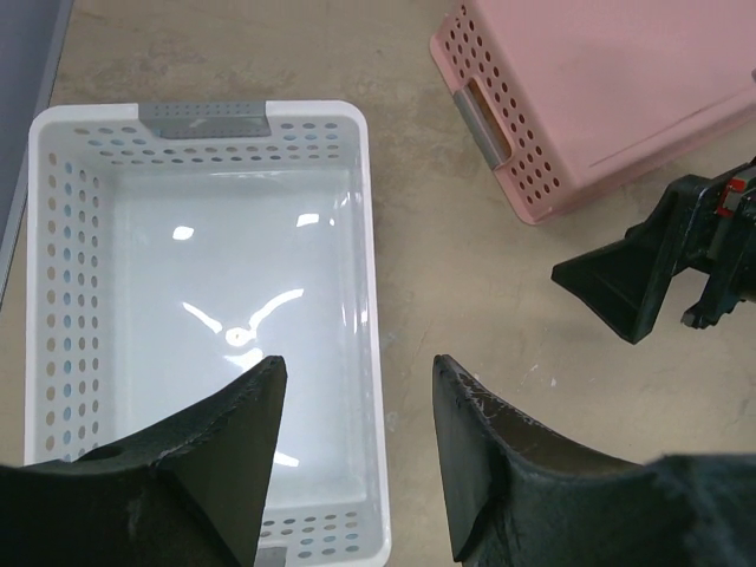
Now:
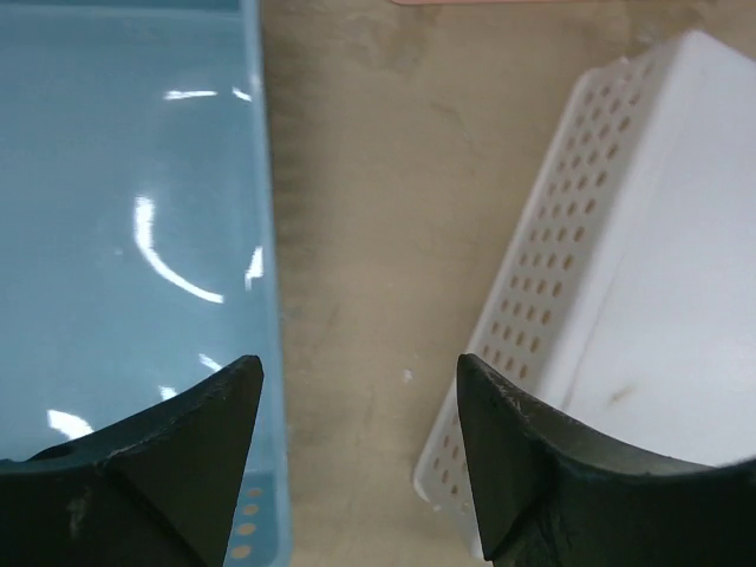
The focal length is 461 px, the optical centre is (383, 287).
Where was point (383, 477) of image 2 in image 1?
hidden
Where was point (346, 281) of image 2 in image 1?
[431, 314]
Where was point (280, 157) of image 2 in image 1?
[388, 233]
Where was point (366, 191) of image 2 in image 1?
[444, 254]
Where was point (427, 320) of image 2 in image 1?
[487, 342]
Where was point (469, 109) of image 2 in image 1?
[510, 200]
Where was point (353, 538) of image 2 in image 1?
[437, 505]
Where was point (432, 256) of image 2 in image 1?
[489, 298]
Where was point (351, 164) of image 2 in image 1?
[434, 237]
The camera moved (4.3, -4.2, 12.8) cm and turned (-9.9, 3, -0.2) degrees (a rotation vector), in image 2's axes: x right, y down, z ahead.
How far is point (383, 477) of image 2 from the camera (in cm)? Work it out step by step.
Same point in image 1: hidden, so can't triangulate
Depth by eye ≈ 28.7 cm
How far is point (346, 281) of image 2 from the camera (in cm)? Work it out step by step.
Same point in image 1: (431, 314)
Lens distortion: small
Corrected for the turn = (431, 314) rotated by (9.9, -3, 0.2) degrees = (407, 234)
Disparity in x = 407 - 346 = 61 px
Pixels from centre = 407 - 383 = 24 px
Depth = (focal length × move right - pixels from centre × move ahead) / disparity = (461 × 4.3 - 24 × 12.8) / 61 = (1982.3 - 307.2) / 61 = 1675.1 / 61 = 27.5 cm
